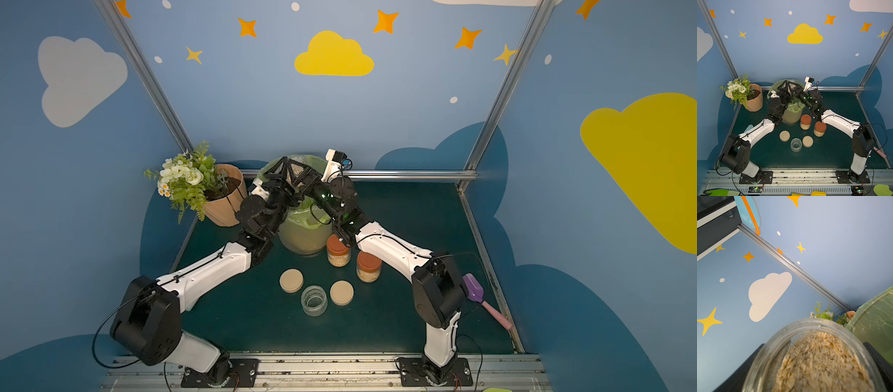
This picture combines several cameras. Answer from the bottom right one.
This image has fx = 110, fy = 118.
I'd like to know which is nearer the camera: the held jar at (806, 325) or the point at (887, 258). The held jar at (806, 325)
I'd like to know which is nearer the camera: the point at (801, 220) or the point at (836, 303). The point at (801, 220)
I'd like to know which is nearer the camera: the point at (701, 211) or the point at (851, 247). The point at (851, 247)
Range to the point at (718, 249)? 65.4 cm
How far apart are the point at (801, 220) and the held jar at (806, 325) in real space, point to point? 45.5 cm
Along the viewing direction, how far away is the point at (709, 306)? 57.7 cm
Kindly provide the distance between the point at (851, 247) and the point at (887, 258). 12.7 cm
